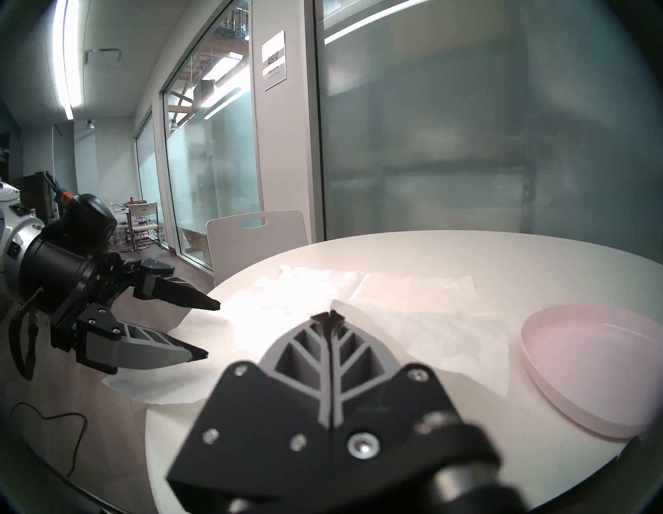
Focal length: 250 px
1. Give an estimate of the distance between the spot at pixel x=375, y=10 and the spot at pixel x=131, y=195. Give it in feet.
approx. 19.6 ft
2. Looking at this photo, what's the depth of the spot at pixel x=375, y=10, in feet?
approx. 3.0 ft
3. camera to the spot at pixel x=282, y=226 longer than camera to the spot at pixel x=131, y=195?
no
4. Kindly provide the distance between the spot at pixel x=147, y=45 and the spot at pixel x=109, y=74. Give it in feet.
approx. 3.6 ft
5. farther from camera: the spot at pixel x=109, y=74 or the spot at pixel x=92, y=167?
the spot at pixel x=92, y=167
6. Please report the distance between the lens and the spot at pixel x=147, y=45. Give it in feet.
approx. 8.9 ft
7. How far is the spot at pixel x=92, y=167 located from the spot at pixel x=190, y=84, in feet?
approx. 12.4 ft
